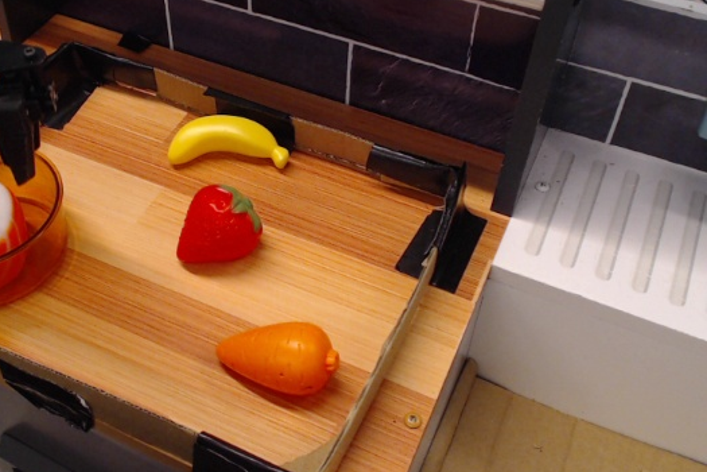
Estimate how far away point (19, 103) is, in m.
0.35
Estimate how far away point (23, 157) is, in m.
0.37
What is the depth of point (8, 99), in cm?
35.3
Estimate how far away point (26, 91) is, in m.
0.36
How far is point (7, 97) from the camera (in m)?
0.35
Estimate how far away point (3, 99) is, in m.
0.35
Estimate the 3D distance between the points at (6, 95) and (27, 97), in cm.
0.9
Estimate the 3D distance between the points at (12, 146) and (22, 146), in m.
0.004
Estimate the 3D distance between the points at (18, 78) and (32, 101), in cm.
1.2
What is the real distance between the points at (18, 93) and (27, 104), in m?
0.008
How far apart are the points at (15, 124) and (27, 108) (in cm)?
0.9
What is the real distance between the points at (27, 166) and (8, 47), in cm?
5.7
